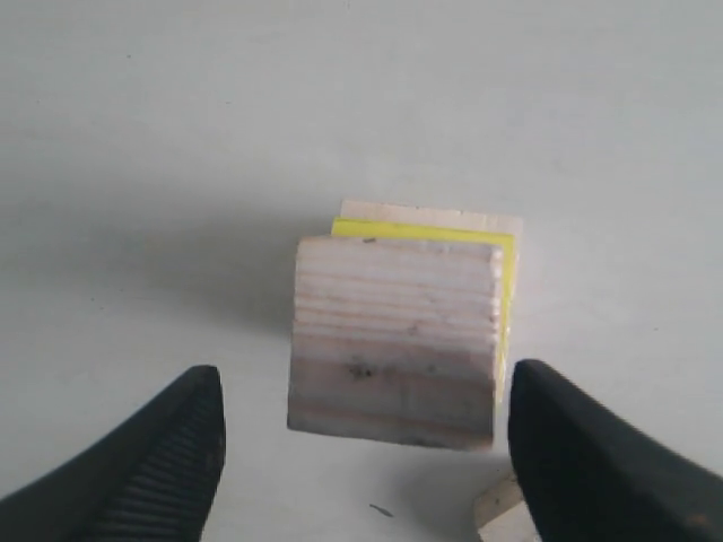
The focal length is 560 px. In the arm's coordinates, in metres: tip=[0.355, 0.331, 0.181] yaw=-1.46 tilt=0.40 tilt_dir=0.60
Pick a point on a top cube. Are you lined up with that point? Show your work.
Top cube: pixel (394, 340)
Where the gripper would land: (375, 389)
Gap right in the image ≈ 0.004 m
Gap up in the image ≈ 0.012 m
Image right, in the arm's axes = (cos(yaw), sin(yaw)) = (cos(-1.46), sin(-1.46)) = (0.111, -0.994)
Image up, in the arm's axes = (-sin(yaw), cos(yaw)) = (0.994, 0.111)
Move = gap right * image right + gap up * image up = 0.004 * (0.111, -0.994) + 0.012 * (0.994, 0.111) = (0.012, -0.003) m
Goal = tip + move = (0.355, 0.331) + (0.012, -0.003) = (0.367, 0.328) m
Distance to move = sqrt(0.012^2 + (-0.003)^2) = 0.012 m
Lined up (within 0.02 m)? 0.012 < 0.02, so yes
